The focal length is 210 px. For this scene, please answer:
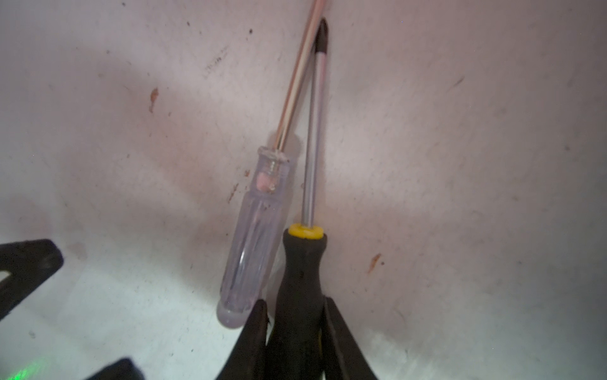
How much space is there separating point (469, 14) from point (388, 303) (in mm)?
107

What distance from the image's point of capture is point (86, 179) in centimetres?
11.2

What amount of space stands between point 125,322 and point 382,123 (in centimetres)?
16.4

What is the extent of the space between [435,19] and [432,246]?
0.079m

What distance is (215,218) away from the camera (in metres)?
0.102

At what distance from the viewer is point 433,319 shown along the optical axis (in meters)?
0.089

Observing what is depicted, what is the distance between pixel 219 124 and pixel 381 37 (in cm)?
7.3

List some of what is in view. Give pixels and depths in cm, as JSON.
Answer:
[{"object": "yellow collar", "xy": [306, 232], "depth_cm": 8.6}]

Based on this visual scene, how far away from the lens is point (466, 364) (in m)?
0.088

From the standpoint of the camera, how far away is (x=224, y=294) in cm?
9.6

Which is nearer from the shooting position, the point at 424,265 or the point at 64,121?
the point at 424,265

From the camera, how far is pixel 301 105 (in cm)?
8.8

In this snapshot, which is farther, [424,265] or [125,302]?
[125,302]

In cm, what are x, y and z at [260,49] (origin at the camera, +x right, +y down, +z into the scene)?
(-1.3, -5.5, 8.8)

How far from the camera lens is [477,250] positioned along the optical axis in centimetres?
8.2

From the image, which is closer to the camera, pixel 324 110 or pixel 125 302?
pixel 324 110

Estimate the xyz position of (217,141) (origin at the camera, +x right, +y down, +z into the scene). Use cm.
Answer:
(-3.4, -2.0, 9.6)

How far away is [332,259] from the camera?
94 millimetres
